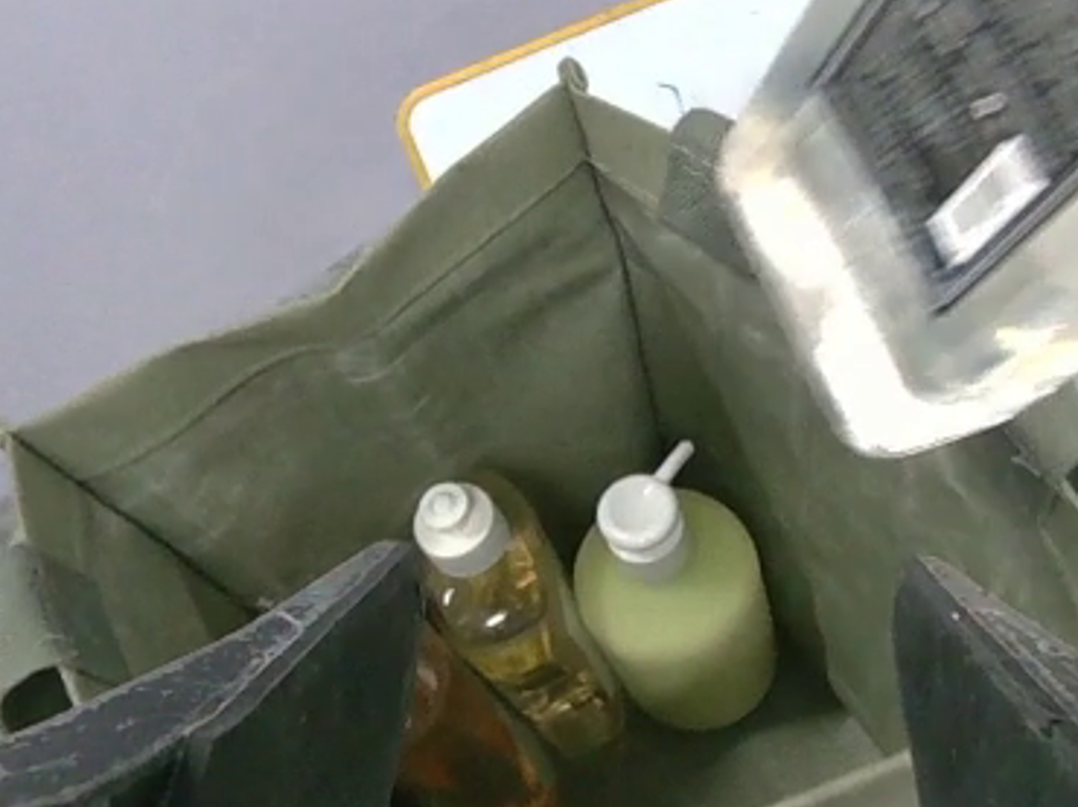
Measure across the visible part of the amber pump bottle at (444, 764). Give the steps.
Physical span ≈ 4.7 cm
Edges: (409, 798), (502, 710)
Span in pixels = sqrt((502 - 409)^2 + (798 - 710)^2) = 128 px
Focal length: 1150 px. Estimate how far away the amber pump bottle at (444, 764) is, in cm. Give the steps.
Depth = focal length * physical span / span in pixels = 1150 * 4.7 / 128 = 42.2 cm
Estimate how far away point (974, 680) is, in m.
0.11
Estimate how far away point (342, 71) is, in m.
0.66
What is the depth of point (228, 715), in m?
0.09
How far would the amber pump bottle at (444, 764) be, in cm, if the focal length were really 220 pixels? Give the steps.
Depth = focal length * physical span / span in pixels = 220 * 4.7 / 128 = 8.1 cm
